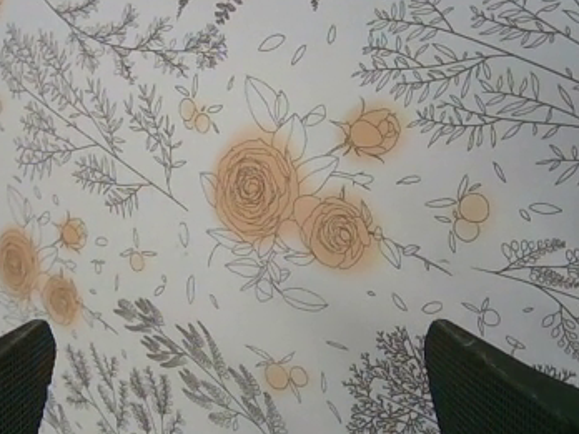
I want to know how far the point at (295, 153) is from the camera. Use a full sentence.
The point at (295, 153) lies at roughly 255 mm from the camera.

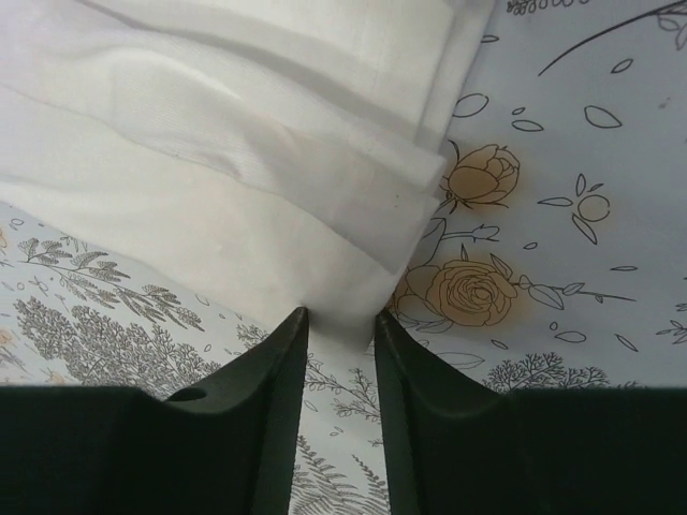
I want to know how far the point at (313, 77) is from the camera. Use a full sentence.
The point at (313, 77) lies at roughly 118 mm from the camera.

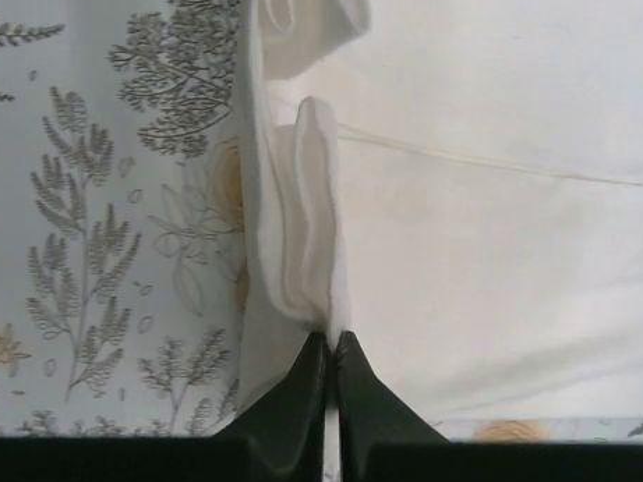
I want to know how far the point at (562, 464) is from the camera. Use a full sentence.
The point at (562, 464) lies at roughly 31 mm from the camera.

